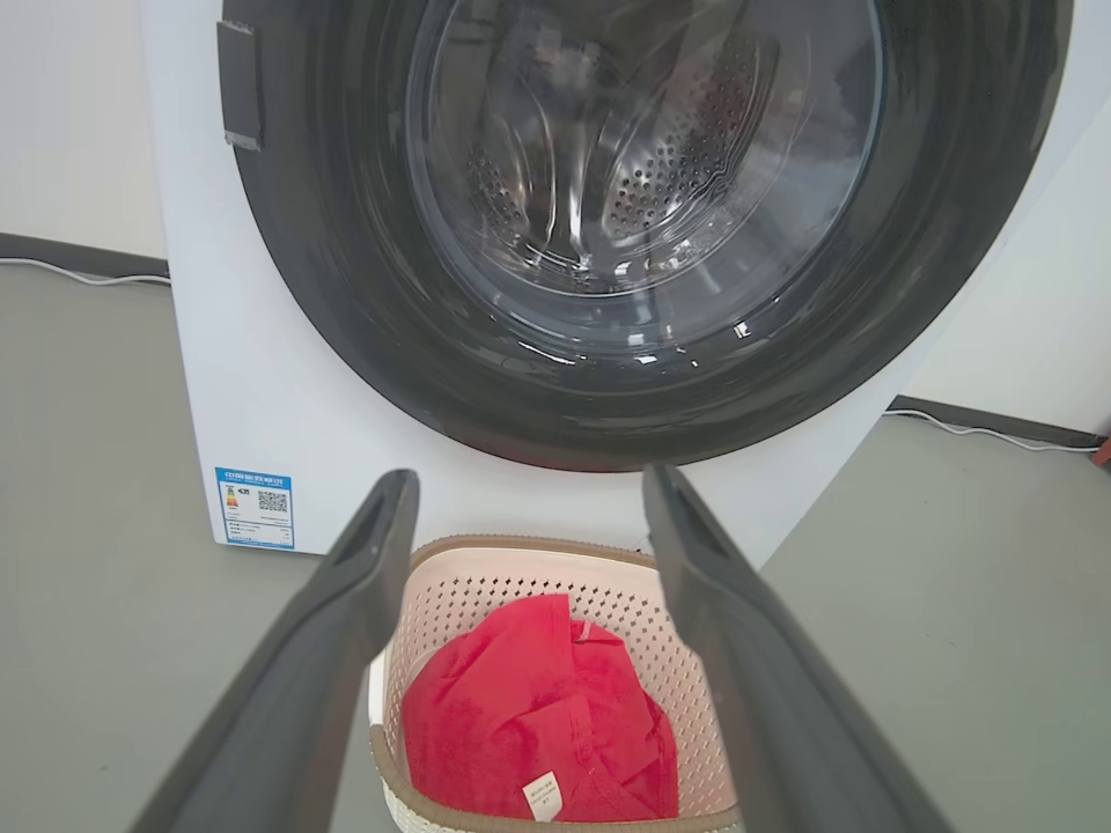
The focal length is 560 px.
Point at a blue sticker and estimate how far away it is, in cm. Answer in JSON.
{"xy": [255, 493], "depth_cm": 55.1}
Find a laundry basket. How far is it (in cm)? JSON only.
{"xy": [476, 570], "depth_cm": 52.7}
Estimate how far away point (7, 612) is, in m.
0.509
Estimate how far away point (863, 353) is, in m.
0.423
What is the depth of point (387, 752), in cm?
36.2
